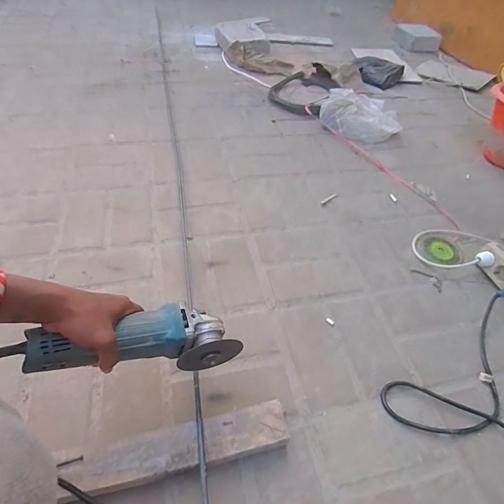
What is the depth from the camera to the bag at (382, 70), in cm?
147.2
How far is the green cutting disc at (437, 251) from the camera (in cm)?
83.2
